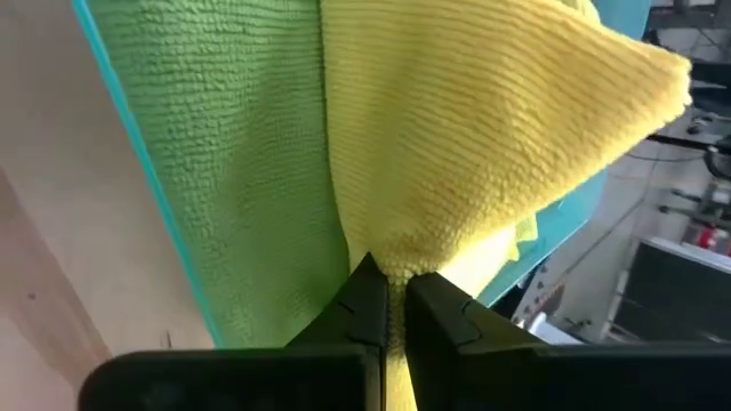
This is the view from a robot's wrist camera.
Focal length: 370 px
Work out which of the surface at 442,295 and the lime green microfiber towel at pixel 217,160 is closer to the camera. surface at 442,295
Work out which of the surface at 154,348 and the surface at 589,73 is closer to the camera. surface at 589,73
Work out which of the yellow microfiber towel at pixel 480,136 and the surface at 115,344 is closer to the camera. yellow microfiber towel at pixel 480,136
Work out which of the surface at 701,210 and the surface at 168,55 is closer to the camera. surface at 168,55
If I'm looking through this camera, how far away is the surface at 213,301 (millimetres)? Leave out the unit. 110
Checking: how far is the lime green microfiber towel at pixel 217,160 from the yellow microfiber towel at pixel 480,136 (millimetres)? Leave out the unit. 68
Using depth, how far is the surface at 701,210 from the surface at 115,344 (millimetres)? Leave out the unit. 5009
